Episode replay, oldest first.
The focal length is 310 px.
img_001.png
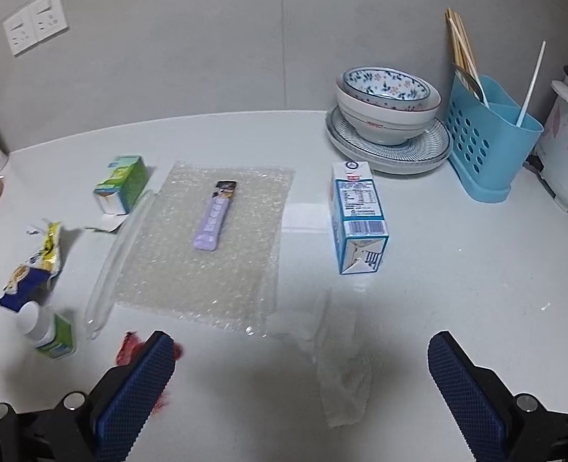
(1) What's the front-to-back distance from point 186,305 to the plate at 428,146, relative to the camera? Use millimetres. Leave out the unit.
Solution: 123
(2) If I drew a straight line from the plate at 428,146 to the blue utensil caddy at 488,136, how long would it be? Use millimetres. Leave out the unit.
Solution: 110
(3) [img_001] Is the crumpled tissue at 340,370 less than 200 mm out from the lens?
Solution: nope
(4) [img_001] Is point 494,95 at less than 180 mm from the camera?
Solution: nope
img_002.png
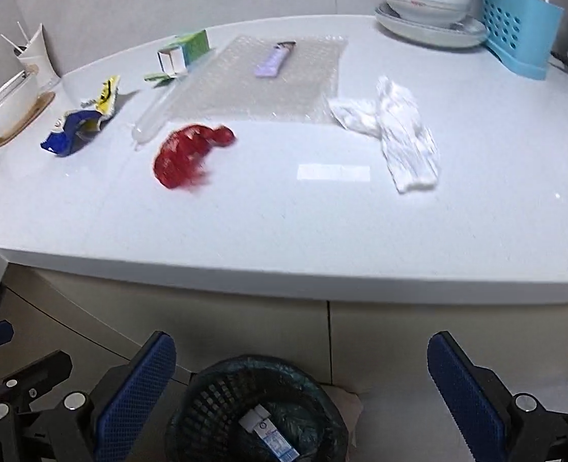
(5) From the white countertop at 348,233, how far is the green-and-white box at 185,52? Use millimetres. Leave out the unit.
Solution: 356
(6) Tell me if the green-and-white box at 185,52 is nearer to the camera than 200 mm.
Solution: nope
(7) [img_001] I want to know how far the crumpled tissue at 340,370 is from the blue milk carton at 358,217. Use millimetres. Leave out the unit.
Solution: 141
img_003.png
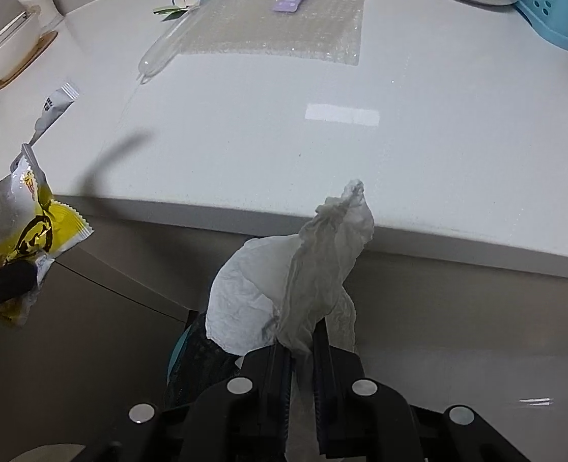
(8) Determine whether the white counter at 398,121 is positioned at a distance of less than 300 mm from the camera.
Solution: yep
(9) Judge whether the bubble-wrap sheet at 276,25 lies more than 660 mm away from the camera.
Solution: nope
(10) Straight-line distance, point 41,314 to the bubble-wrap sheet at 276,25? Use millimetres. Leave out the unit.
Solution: 519
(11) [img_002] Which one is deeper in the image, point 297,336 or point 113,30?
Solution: point 113,30
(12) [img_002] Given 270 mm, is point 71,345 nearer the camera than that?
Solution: nope
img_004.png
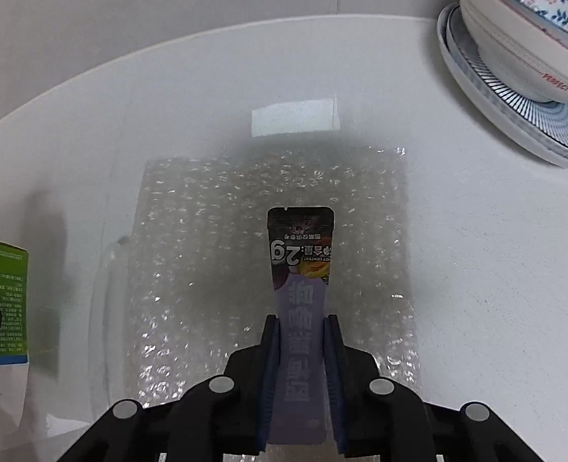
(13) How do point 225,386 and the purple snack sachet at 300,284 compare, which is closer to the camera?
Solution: point 225,386
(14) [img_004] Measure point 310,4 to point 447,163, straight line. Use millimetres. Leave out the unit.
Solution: 190
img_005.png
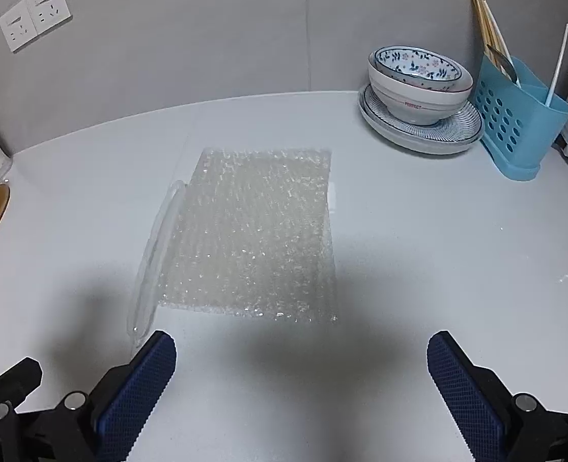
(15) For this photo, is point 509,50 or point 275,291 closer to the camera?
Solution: point 275,291
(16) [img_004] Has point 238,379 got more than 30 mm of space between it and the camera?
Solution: yep
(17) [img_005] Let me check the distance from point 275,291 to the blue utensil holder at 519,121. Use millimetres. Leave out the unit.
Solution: 375
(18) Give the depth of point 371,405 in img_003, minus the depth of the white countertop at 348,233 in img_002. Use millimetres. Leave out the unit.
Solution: -135
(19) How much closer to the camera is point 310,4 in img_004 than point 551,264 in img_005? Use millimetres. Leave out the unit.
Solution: 47
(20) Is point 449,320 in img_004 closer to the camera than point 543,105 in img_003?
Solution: yep
